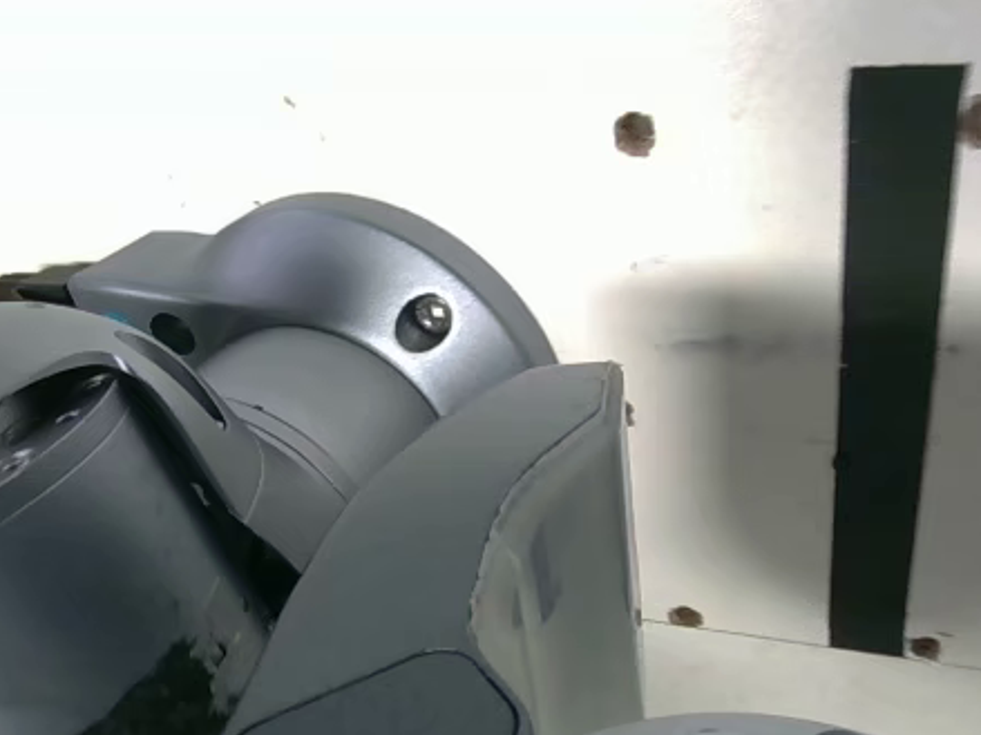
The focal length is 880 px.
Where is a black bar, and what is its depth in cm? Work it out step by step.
Position in the image: (892, 338)
Endpoints: (838, 351), (934, 361)
Size in pixels = √((934 − 838)² + (361 − 351)²) = 97 px
Physical size ≈ 2.0 cm
Depth = focal length × physical size / size in pixels = 880 × 2.0 / 97 = 18.1 cm
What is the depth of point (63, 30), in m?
0.195
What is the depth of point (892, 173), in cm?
16.2
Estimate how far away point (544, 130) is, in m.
0.177
